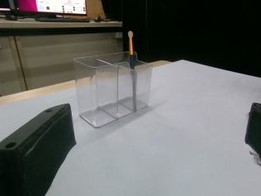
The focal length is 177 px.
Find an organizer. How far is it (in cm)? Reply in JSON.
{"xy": [112, 90], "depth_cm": 27.6}
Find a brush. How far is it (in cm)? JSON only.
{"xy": [131, 53], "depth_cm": 34.3}
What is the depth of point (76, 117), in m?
0.307
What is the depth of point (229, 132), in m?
0.299
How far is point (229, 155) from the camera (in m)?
0.246
